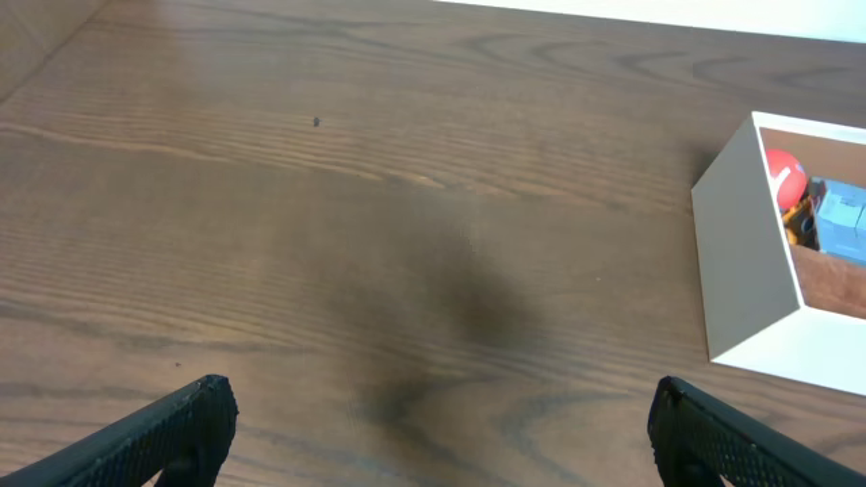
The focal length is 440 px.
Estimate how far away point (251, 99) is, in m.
0.505
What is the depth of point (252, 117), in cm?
49.0
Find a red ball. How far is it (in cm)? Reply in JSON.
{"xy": [789, 180], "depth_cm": 35.4}
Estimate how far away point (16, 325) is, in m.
0.351
